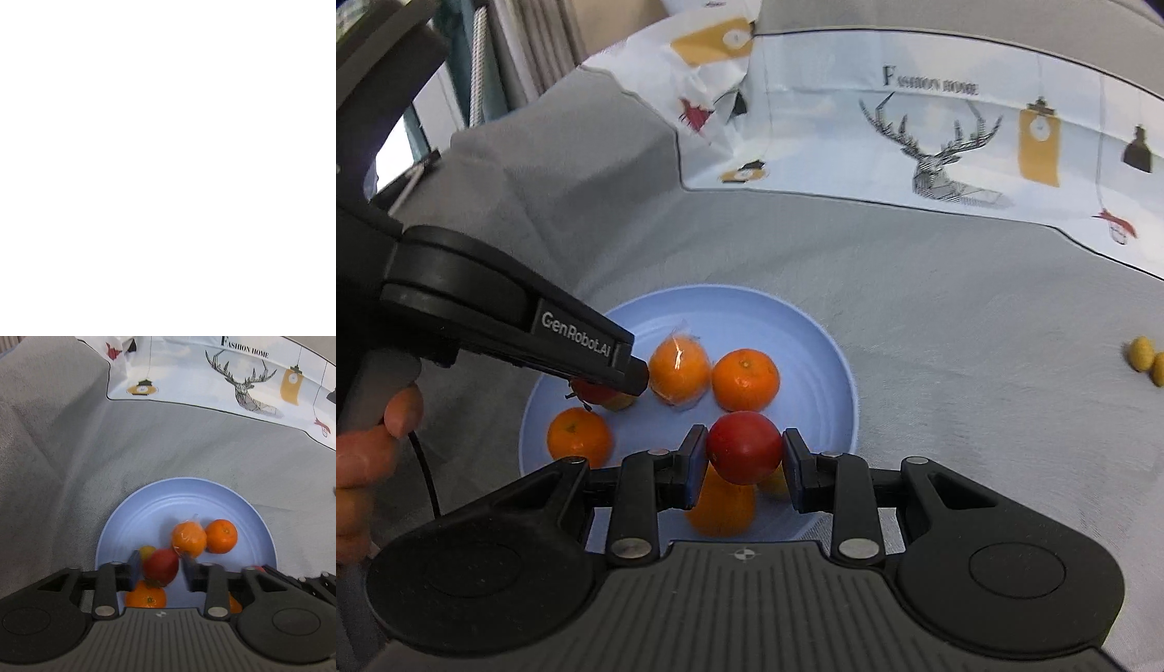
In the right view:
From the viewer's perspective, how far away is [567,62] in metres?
0.663

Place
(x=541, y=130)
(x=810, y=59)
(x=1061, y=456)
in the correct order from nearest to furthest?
1. (x=1061, y=456)
2. (x=541, y=130)
3. (x=810, y=59)

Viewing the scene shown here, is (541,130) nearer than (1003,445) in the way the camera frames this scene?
No

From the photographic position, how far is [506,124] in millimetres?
261

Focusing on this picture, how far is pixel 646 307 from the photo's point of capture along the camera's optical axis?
0.270m

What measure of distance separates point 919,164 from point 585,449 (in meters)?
0.474

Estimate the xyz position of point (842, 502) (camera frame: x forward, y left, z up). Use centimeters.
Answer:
(7.3, -1.9, -3.2)

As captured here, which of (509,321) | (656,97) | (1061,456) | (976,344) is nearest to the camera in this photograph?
(509,321)

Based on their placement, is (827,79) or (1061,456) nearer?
(1061,456)

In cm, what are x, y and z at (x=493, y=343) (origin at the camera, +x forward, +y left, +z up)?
(7.9, 6.2, 0.1)

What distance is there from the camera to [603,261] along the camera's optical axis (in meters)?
0.354

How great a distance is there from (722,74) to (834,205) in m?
0.259

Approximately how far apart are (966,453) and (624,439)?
0.199 meters

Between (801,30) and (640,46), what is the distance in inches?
8.45

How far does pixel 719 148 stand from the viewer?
1.600 feet

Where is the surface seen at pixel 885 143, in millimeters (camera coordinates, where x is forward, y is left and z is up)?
(441, -183, 272)

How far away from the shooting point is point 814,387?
0.717ft

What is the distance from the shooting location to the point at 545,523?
60 millimetres

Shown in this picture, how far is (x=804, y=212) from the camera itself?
1.220 feet

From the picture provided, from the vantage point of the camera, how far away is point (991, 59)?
308 millimetres

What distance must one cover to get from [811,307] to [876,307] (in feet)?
0.158

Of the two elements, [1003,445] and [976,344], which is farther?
[976,344]

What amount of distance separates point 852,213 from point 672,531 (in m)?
0.324
